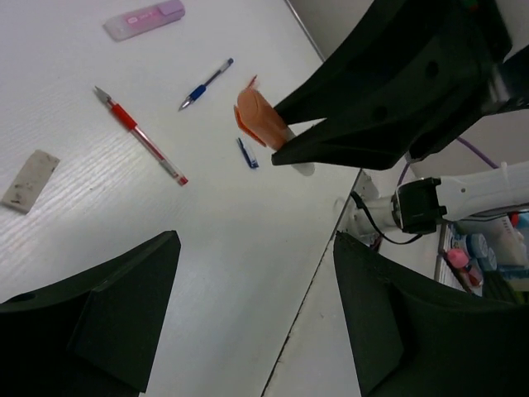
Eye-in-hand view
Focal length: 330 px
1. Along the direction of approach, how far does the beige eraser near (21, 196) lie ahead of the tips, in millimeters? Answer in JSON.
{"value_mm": 94}
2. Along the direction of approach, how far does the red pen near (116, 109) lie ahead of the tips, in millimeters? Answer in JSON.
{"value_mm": 215}
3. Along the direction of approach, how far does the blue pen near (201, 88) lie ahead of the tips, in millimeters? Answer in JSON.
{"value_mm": 309}
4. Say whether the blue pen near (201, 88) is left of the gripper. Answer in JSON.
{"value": true}
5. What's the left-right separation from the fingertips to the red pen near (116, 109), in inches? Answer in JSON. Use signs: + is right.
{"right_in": -6}
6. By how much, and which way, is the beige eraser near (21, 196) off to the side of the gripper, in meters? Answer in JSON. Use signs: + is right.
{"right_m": -0.20}
